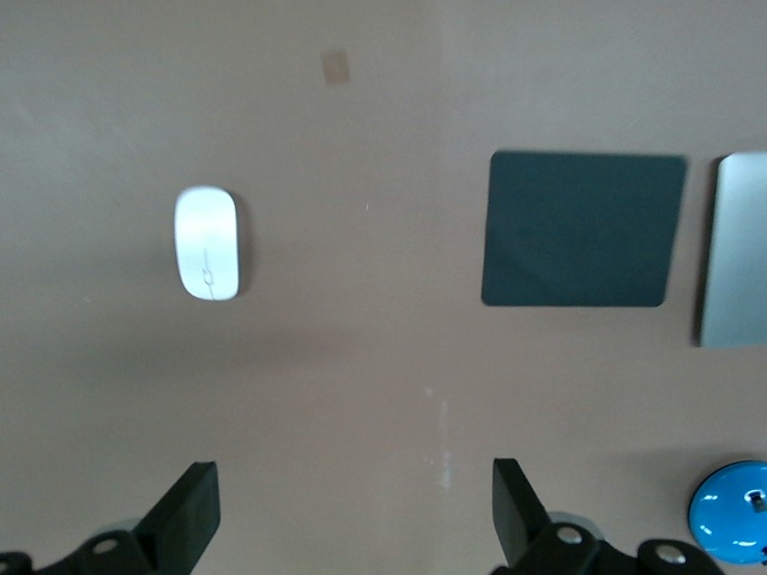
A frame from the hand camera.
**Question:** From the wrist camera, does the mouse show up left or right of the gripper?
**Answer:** Left

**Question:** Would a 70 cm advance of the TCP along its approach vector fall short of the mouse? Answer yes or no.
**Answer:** No

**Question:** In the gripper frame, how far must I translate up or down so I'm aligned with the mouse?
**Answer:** Up: 11.7 cm

